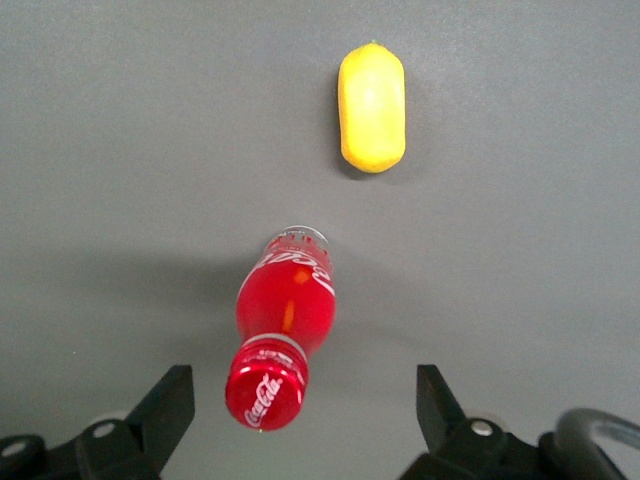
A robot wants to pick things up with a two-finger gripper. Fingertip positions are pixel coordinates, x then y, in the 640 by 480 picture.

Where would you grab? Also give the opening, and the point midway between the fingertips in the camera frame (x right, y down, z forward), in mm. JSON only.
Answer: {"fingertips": [[215, 325], [336, 346]], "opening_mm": 48, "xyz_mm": [-19, 38, 152]}

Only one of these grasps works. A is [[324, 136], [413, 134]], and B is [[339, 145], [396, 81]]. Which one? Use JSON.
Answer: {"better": "A", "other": "too_narrow"}

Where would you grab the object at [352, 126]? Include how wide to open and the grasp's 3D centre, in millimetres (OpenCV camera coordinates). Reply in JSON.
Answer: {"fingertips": [[322, 115], [412, 110]], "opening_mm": 64, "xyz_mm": [30, -90, 271]}

